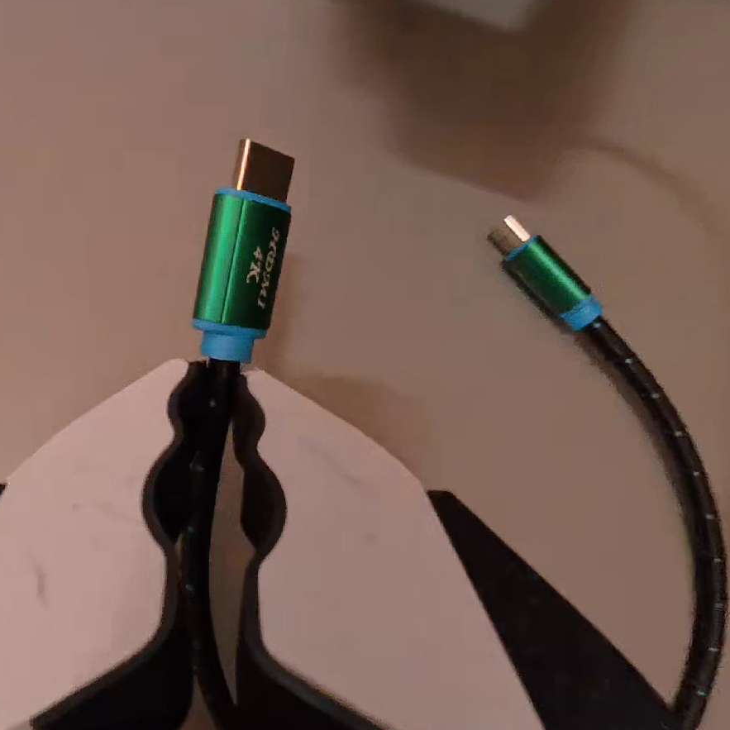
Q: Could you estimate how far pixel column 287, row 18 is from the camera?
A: The depth is 23.9cm.
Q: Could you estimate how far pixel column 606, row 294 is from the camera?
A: The depth is 25.6cm.
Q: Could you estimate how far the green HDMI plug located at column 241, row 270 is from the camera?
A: The depth is 13.0cm.
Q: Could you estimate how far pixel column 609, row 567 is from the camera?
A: The depth is 23.2cm.
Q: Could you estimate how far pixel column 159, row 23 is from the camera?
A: The depth is 22.1cm.
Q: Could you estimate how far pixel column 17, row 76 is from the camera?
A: The depth is 20.0cm.
